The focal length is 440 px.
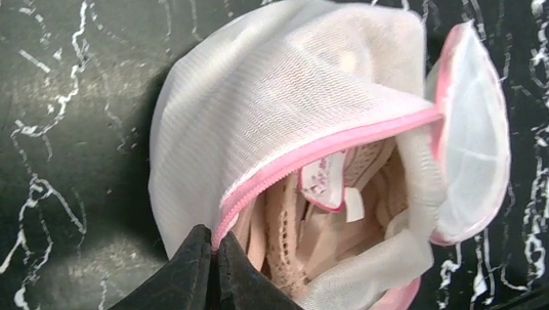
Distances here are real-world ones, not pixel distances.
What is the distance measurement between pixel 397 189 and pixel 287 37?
11.9 cm

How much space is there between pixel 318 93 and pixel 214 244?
6.0cm

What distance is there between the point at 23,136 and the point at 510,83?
38.6cm

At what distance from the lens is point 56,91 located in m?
0.227

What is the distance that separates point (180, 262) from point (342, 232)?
5.62 inches

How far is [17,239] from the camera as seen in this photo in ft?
0.706

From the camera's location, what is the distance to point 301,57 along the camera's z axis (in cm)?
15.9

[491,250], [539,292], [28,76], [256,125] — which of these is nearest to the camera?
[256,125]

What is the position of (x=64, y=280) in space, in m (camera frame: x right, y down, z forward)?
(-0.115, 0.069, 0.226)

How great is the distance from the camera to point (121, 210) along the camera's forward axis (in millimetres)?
243

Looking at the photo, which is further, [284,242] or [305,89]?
[284,242]

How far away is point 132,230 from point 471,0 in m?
0.322

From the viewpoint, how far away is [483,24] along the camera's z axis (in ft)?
1.284

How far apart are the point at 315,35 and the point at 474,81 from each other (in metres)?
0.192

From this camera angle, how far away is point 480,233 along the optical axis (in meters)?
0.393

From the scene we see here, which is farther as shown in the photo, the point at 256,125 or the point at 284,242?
the point at 284,242

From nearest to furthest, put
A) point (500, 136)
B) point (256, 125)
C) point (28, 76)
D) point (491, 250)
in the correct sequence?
point (256, 125) → point (28, 76) → point (500, 136) → point (491, 250)

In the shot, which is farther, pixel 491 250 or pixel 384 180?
pixel 491 250

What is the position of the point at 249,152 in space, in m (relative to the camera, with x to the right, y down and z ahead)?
(-0.008, -0.001, 0.136)

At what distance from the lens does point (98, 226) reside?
236mm

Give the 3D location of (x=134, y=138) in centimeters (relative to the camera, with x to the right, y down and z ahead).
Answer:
(-8.0, -0.9, 24.7)

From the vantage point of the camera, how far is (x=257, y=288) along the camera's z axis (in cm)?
9.1

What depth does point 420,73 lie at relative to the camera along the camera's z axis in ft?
0.716
